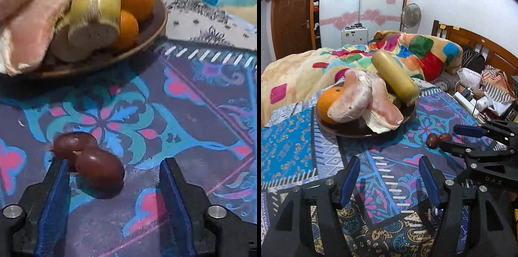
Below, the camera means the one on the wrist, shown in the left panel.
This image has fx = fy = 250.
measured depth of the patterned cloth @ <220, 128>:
0.16 m
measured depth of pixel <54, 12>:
0.16 m
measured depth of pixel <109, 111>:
0.16 m
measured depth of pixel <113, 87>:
0.18 m
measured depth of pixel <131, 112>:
0.16 m
